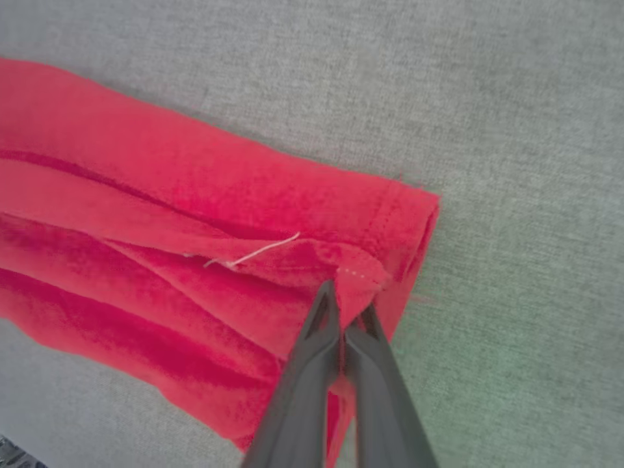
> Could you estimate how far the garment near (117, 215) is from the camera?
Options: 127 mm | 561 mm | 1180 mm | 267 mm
127 mm
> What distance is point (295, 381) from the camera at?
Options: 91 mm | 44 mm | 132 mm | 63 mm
63 mm
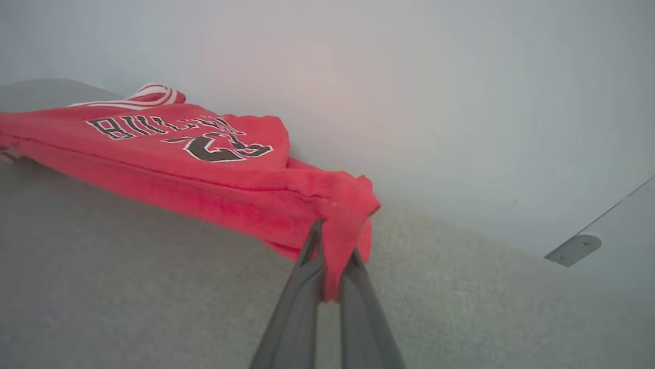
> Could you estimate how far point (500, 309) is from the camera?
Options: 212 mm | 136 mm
212 mm
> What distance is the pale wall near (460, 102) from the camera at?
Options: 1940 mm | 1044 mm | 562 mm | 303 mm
303 mm
